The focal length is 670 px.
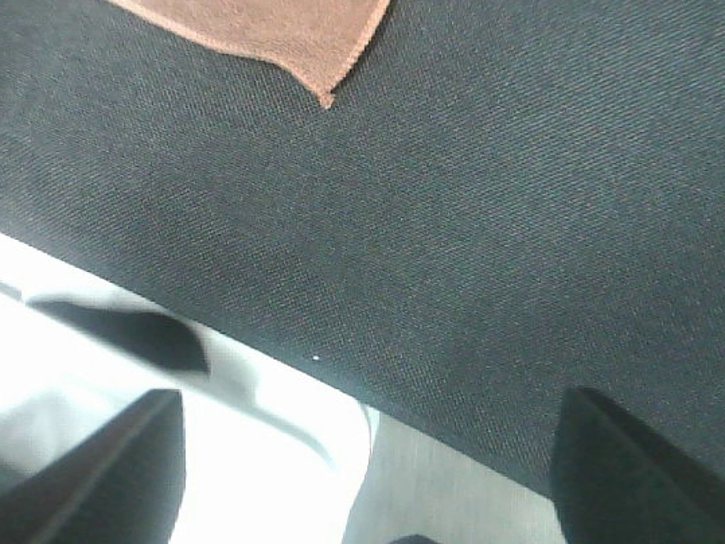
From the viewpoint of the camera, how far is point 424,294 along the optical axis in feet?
0.982

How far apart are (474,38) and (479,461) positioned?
0.185 m

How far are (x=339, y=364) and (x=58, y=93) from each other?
17.9 cm

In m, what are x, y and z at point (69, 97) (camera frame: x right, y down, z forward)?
(-0.134, -0.080, 0.312)

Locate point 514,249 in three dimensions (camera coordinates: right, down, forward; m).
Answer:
(0.067, -0.010, 0.294)

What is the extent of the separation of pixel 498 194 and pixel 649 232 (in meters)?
0.065

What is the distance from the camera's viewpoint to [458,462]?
31.8 centimetres

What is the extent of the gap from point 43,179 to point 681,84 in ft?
0.937

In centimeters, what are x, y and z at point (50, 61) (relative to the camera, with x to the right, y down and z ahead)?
(-14.3, -9.6, 31.1)

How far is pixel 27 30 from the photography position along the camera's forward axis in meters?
0.311

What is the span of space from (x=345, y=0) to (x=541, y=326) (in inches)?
6.53

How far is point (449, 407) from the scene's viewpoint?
0.301 meters

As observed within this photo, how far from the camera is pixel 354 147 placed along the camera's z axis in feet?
0.980

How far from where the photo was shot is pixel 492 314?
0.296 meters

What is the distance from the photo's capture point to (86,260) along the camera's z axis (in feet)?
1.041

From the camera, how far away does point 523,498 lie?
1.039 ft

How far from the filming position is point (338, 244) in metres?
0.303

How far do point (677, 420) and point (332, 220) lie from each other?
0.565ft
